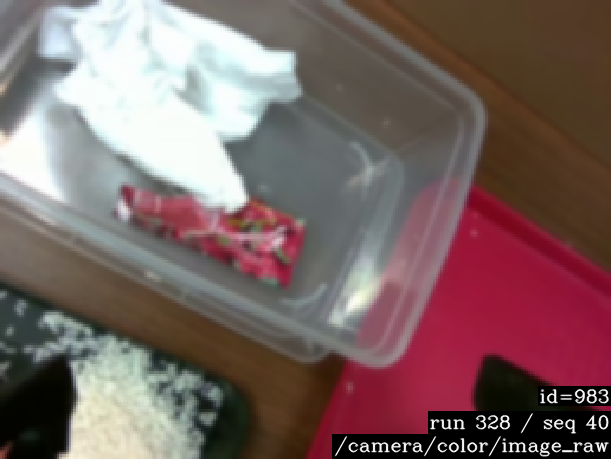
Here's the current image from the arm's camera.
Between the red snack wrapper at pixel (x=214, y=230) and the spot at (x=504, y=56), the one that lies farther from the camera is the spot at (x=504, y=56).
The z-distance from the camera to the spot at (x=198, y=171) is 28.0cm.
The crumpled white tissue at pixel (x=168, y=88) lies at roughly 27.7cm from the camera.
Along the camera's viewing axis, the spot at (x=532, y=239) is 40.1cm out.
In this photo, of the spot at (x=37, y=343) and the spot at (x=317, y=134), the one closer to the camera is the spot at (x=37, y=343).
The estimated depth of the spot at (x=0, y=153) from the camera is 26.5cm.
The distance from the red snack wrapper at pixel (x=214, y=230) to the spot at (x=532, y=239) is 30.0cm.
